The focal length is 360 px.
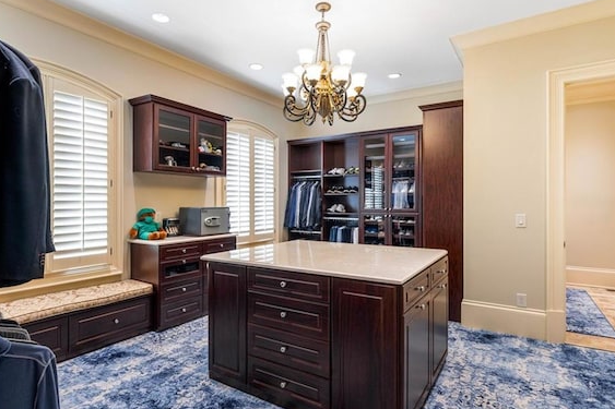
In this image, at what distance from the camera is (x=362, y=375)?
1900 millimetres

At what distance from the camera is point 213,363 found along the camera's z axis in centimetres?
252

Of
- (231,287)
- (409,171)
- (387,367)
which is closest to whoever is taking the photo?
(387,367)

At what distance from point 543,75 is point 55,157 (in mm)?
4507

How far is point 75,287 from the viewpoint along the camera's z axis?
3.34 metres

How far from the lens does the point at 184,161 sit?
4.08 metres

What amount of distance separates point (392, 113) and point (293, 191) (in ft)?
6.55

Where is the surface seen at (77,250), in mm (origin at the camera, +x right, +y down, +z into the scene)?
(-2165, 432, 3336)

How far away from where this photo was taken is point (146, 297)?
3488 millimetres

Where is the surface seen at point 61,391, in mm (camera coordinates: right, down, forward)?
(-1668, 1268, 2381)

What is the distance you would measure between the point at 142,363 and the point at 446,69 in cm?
469

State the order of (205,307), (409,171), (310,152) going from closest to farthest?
(205,307), (409,171), (310,152)

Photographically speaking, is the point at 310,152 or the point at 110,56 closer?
the point at 110,56

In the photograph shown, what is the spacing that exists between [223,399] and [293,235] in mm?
3947

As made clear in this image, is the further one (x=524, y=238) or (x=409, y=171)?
(x=409, y=171)

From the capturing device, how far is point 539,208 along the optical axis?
11.3ft

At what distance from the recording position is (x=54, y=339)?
109 inches

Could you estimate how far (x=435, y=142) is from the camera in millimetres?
4044

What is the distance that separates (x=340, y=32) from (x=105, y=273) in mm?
3353

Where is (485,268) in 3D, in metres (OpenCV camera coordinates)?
(1.80, 0.66, 3.70)

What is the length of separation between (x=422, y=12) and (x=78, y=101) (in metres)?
3.25

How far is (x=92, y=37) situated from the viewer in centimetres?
346

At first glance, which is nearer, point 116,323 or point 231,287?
point 231,287
